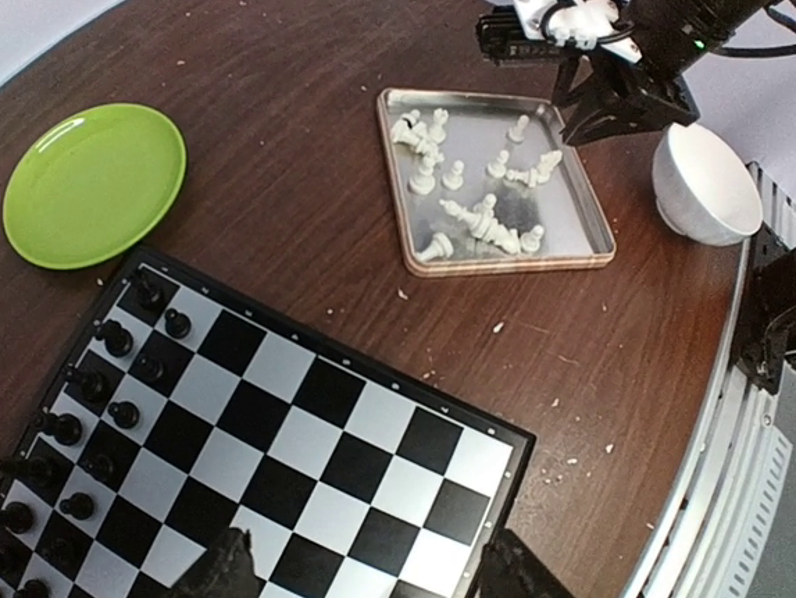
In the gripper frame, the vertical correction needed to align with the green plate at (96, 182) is 5.0 cm up.
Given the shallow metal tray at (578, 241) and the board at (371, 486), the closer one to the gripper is the board.
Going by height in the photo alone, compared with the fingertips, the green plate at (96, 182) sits higher.
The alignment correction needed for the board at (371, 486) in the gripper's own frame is 0.2 cm right and 10.1 cm down.
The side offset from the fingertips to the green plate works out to 20.5 cm left.
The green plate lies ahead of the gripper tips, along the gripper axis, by 25.3 cm.
